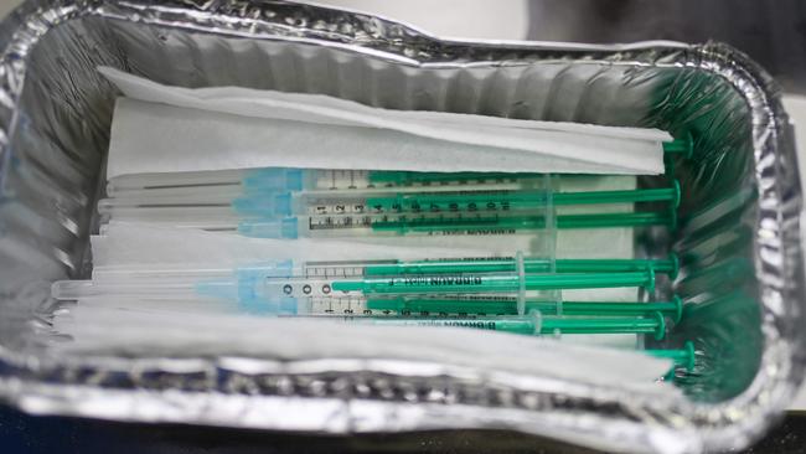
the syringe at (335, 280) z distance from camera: 28.6 cm.
